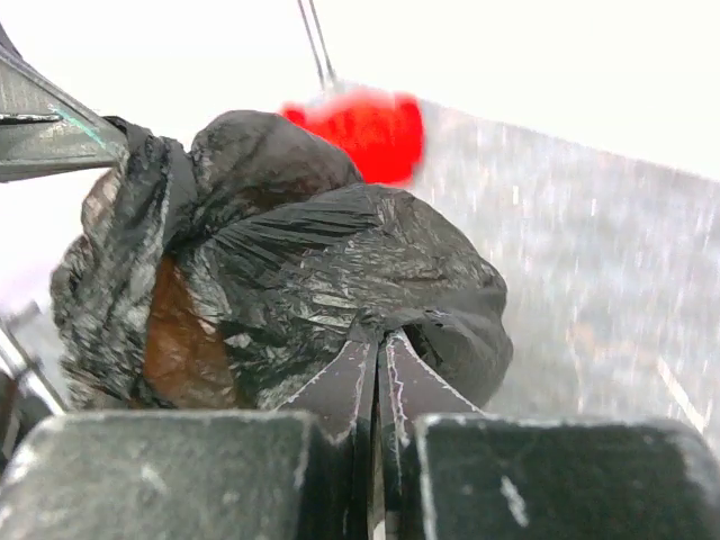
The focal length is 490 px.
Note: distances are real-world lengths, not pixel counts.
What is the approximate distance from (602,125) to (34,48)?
0.776m

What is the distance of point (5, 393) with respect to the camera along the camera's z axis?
0.472 m

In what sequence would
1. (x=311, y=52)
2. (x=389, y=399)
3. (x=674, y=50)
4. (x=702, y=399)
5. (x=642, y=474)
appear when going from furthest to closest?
(x=311, y=52) → (x=674, y=50) → (x=702, y=399) → (x=389, y=399) → (x=642, y=474)

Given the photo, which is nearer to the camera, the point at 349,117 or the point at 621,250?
the point at 621,250

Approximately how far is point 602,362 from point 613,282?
10.3cm

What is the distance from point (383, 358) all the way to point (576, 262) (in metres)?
0.512

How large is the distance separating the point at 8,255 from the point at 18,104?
60.3 centimetres

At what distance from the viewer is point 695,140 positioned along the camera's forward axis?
59.8 centimetres

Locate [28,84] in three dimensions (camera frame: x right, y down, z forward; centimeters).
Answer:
(-16.0, -8.9, 24.1)

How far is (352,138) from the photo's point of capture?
74.1cm

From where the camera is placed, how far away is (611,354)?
18.73 inches

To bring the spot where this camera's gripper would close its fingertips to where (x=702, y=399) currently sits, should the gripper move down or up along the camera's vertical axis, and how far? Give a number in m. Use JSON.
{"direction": "down", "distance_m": 0.102}

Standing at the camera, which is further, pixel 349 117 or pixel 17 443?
pixel 349 117

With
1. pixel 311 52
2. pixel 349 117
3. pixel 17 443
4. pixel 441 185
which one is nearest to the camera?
pixel 17 443

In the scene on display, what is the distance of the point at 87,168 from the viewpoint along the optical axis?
0.829 ft

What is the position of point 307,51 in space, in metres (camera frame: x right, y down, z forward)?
(-0.103, -0.434, 0.970)

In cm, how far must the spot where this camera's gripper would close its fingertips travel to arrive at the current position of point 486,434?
11.7

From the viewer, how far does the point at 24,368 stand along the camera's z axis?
640 millimetres

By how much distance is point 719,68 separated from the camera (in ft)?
1.737

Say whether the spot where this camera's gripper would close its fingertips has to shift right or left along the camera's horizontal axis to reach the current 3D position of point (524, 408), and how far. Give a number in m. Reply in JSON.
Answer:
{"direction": "right", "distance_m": 0.154}

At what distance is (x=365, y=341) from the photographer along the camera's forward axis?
119 millimetres

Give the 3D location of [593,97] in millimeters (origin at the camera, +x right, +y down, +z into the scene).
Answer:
(323, -239, 654)

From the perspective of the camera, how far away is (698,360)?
451 mm

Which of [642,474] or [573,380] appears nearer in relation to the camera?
[642,474]

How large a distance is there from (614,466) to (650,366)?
511mm

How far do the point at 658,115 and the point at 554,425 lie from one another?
719 millimetres

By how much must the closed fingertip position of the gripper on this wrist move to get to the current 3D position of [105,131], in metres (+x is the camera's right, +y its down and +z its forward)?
(-0.133, -0.087, 0.100)
